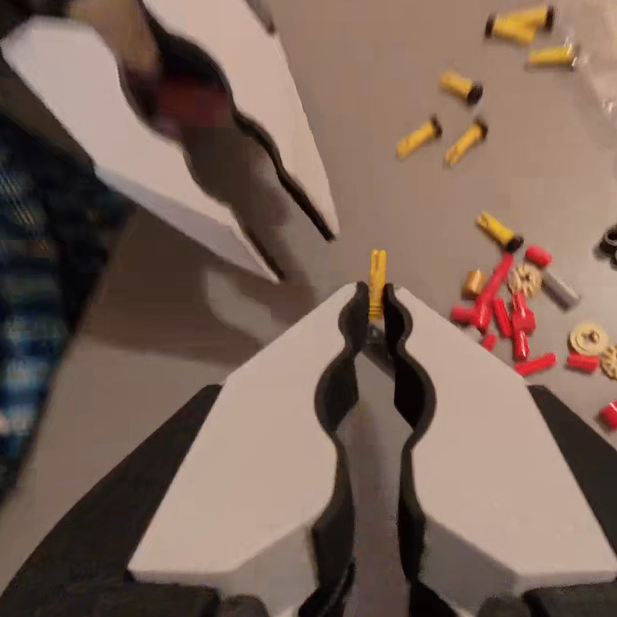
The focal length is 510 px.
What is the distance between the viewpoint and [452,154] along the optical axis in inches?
8.62

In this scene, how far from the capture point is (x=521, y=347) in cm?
18.0

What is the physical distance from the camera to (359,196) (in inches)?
9.18

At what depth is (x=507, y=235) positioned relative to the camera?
0.640 ft

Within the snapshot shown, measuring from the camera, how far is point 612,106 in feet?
0.654

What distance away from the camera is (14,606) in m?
0.063

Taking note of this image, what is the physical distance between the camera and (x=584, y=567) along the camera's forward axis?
58 mm

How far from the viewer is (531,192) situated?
0.671 ft

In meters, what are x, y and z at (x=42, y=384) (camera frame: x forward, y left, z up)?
(0.250, 0.118, -0.036)

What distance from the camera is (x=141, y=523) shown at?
0.071 metres
